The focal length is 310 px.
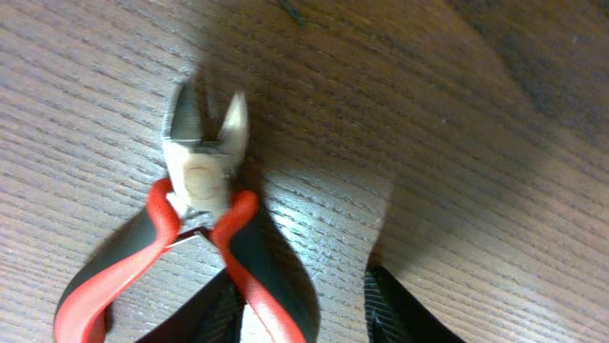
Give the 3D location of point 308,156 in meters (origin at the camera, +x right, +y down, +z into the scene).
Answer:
(0.001, -0.004, 0.077)

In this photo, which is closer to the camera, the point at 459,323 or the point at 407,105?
the point at 407,105

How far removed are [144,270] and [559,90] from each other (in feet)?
0.38

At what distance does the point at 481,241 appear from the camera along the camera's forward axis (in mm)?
90

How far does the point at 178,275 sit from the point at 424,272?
0.08 meters

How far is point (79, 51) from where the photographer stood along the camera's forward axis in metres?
0.07

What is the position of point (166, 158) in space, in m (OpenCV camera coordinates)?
(-0.033, -0.003, 0.074)

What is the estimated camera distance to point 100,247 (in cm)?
9.1

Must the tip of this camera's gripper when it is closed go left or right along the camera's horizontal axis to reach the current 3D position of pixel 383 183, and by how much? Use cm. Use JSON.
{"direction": "right", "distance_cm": 2.1}

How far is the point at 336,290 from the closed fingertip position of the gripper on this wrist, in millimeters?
12

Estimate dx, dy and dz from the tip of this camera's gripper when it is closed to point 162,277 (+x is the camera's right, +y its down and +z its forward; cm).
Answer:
(-4.5, 0.0, 0.2)

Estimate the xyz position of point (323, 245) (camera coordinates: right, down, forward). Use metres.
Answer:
(0.005, 0.022, 0.091)

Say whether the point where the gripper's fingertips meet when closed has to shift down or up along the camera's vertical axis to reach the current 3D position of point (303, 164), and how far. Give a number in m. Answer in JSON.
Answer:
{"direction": "up", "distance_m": 0.036}

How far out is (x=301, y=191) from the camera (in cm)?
8.2

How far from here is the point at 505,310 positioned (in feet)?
0.34

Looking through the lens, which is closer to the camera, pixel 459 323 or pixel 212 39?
pixel 212 39

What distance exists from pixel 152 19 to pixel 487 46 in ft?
0.23

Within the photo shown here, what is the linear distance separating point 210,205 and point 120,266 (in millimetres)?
35

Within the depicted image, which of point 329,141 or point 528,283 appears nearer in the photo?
point 329,141

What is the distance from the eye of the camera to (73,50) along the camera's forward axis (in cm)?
6.5

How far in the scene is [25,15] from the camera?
62 millimetres

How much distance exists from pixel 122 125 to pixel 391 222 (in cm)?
7.4

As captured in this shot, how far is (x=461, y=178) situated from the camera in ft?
0.26

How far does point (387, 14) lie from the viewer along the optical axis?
0.204ft

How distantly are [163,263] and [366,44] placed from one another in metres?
0.08
